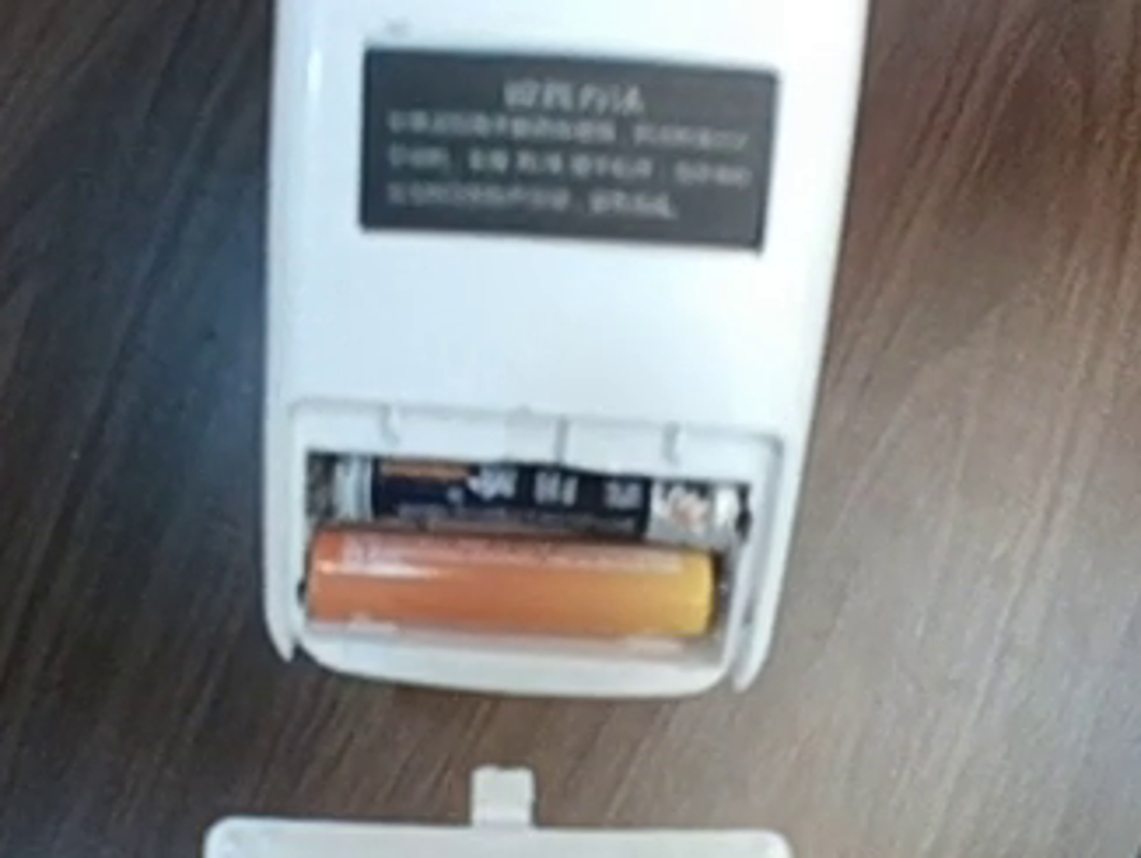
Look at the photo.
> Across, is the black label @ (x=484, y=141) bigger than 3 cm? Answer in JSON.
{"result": false}
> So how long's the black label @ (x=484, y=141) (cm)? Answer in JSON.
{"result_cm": 3.5}
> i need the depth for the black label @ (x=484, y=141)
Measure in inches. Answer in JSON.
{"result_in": 3.9}
